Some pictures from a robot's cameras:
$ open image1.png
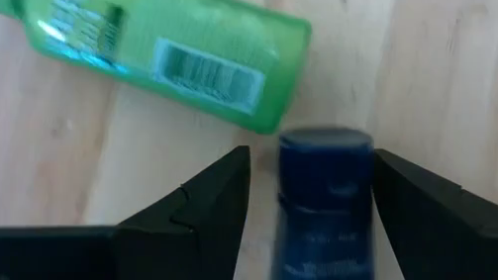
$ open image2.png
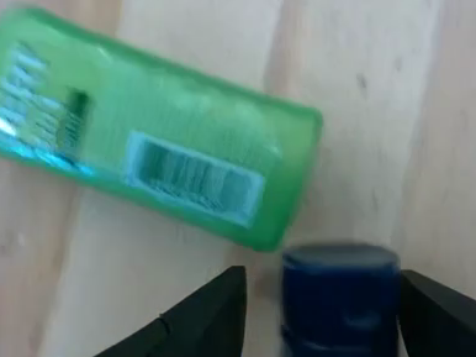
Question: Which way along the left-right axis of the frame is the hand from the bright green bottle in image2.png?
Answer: Right

